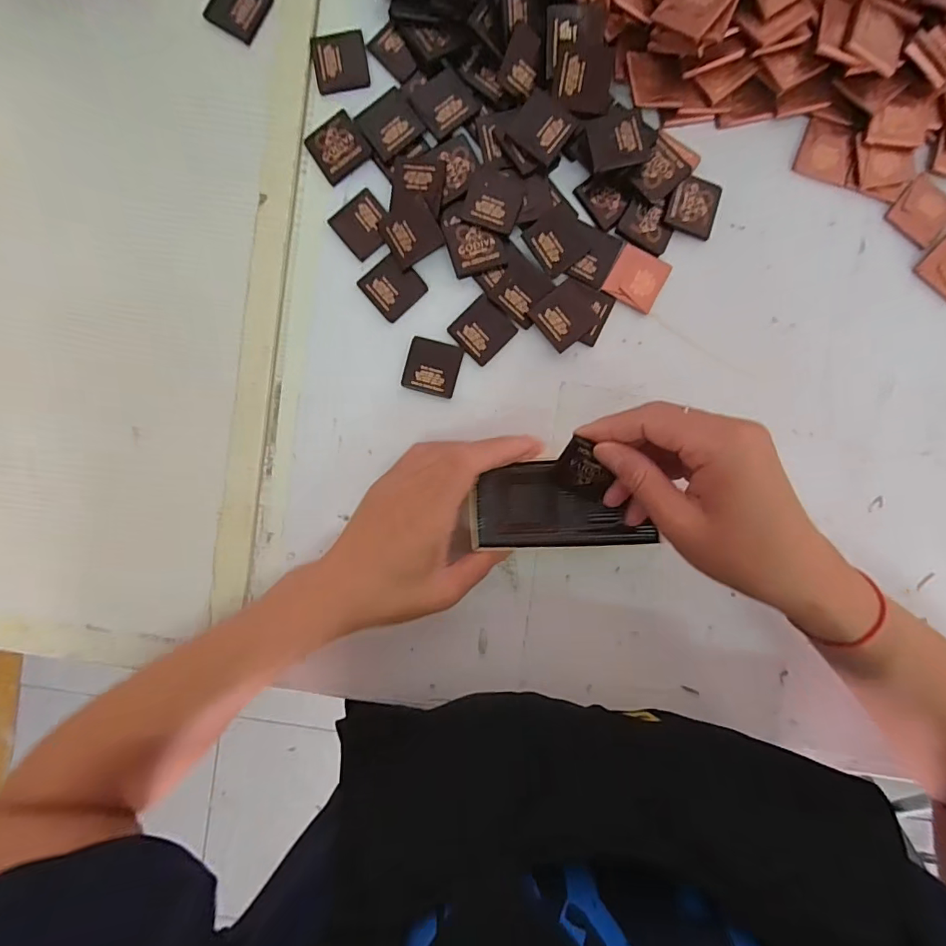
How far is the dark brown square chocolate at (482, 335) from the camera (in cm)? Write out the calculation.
Edge pixels: (463, 350), (502, 311)
Physical size: about 3.6 cm
Size in pixels = sqrt((502 - 463)^2 + (350 - 311)^2) = 55 px
Focal length: about 490 px
Depth = focal length * physical size / size in pixels = 490 * 3.6 / 55 = 32.1 cm
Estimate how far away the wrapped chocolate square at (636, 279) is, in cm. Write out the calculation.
Edge pixels: (650, 254), (624, 304)
Physical size: about 3.6 cm
Size in pixels = sqrt((650 - 624)^2 + (304 - 254)^2) = 56 px
Depth = focal length * physical size / size in pixels = 490 * 3.6 / 56 = 31.5 cm
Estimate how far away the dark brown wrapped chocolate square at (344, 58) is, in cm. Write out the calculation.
Edge pixels: (334, 33), (346, 92)
Physical size: about 3.8 cm
Size in pixels = sqrt((346 - 334)^2 + (92 - 33)^2) = 60 px
Depth = focal length * physical size / size in pixels = 490 * 3.8 / 60 = 31.0 cm
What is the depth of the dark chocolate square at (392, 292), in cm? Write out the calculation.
Edge pixels: (375, 265), (412, 306)
Physical size: about 3.6 cm
Size in pixels = sqrt((412 - 375)^2 + (306 - 265)^2) = 55 px
Depth = focal length * physical size / size in pixels = 490 * 3.6 / 55 = 32.1 cm
